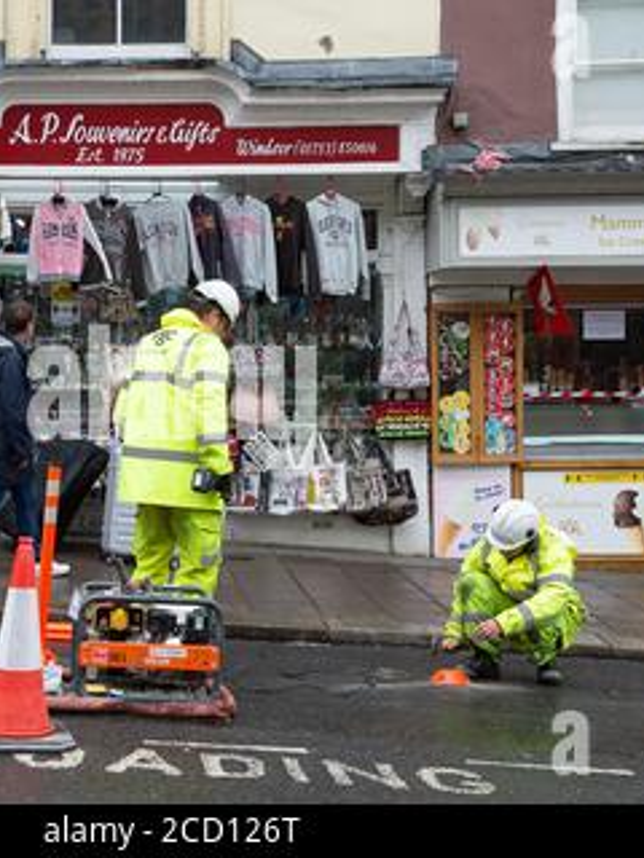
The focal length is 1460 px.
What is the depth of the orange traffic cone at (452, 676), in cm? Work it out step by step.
Edges: (430, 678), (469, 677)
Real size ≈ 20.8 cm
Size in pixels = √((469 − 430)² + (678 − 677)²) = 39 px
Distance = focal length × real size / size in pixels = 1460 × 20.8 / 39 = 778.7 cm
